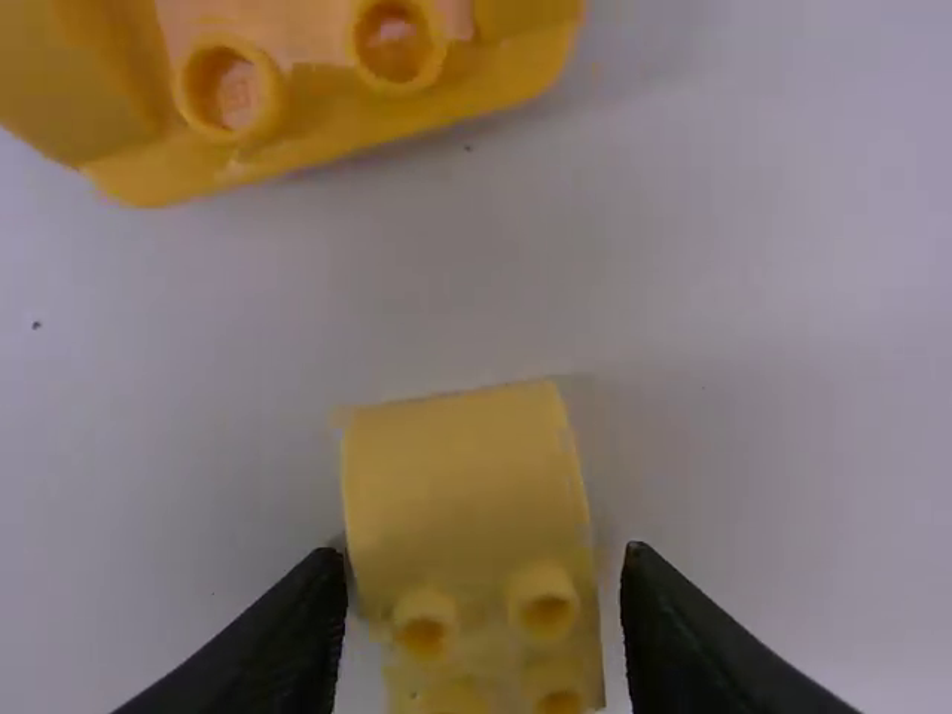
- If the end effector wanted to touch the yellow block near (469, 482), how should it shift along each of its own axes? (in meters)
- Shift 0.002 m to the left, 0.025 m up and 0.007 m back.
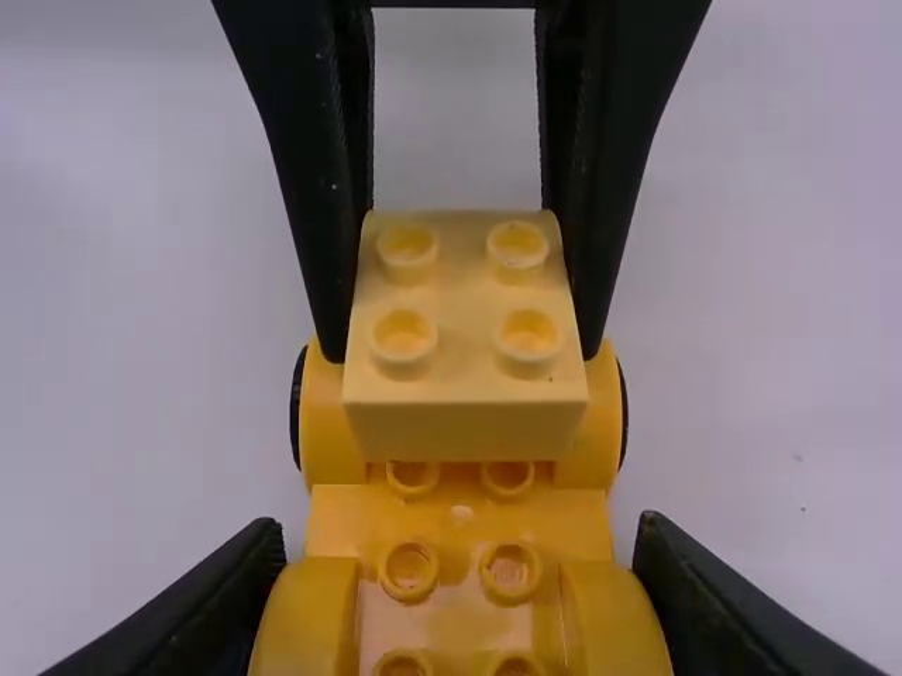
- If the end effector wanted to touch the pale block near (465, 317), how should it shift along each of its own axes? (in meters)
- Shift 0.001 m to the right, 0.043 m up and 0.001 m forward.
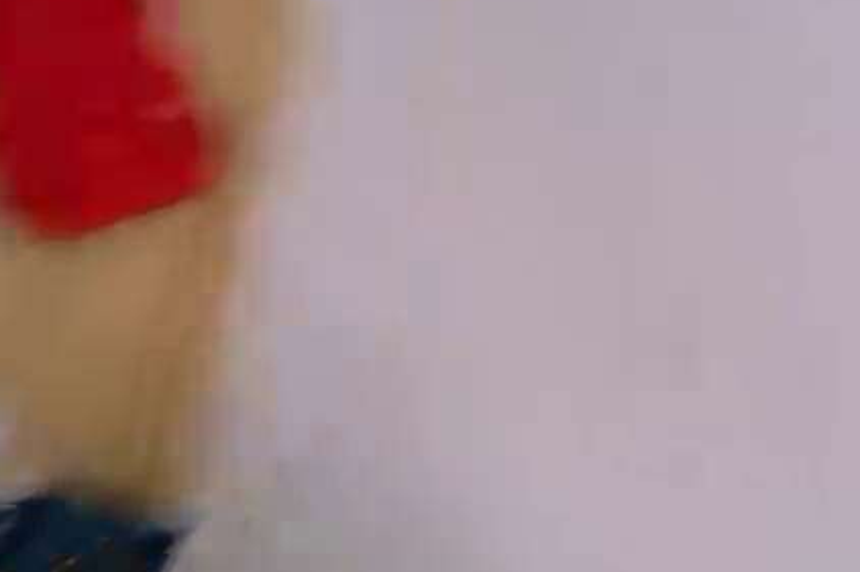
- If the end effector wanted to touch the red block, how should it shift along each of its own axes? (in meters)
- Shift 0.127 m to the left, 0.022 m up and 0.157 m forward.
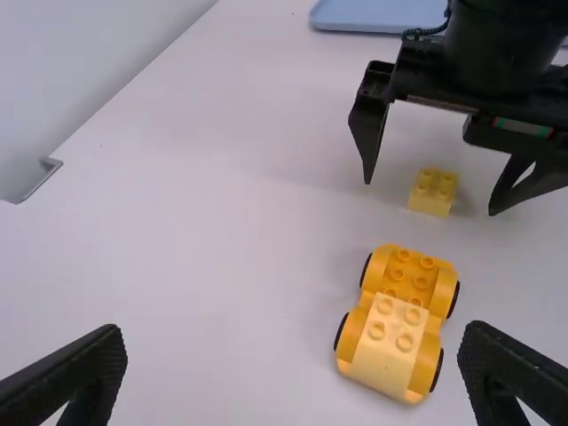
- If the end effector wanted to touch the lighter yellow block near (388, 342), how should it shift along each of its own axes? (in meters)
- Shift 0.053 m to the right, 0.074 m down and 0.071 m forward.
